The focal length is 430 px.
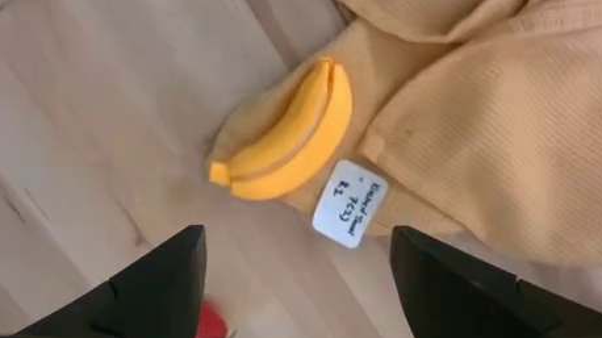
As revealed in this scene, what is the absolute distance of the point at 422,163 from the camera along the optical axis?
0.272 metres

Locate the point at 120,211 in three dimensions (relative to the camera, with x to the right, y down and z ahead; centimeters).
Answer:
(-11.2, 2.6, 25.6)

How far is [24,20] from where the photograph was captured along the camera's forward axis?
0.231 m

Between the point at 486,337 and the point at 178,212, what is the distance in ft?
0.705

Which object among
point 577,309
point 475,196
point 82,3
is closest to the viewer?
point 577,309

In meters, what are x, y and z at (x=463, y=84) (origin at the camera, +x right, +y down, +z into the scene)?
(0.093, -0.049, 0.255)

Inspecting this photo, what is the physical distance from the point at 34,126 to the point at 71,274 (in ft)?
0.306

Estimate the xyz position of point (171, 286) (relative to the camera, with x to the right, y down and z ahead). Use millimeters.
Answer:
(-24, 22, 77)

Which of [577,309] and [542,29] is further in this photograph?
[542,29]

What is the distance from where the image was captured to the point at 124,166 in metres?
0.253

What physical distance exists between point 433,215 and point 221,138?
142mm

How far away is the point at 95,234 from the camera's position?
0.255 meters

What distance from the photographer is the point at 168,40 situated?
0.247 m

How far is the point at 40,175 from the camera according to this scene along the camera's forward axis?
0.245 m

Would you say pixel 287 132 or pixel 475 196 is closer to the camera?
pixel 287 132

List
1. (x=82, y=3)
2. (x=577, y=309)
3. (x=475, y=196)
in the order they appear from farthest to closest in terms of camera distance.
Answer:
(x=475, y=196), (x=82, y=3), (x=577, y=309)

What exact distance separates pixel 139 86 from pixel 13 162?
88 mm

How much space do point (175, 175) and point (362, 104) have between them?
123mm

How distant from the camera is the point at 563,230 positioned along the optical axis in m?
0.287

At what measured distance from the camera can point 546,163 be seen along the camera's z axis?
0.915 feet

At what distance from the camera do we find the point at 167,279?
0.246 feet

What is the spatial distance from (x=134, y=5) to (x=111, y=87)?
49 mm

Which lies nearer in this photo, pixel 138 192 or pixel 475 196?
pixel 138 192
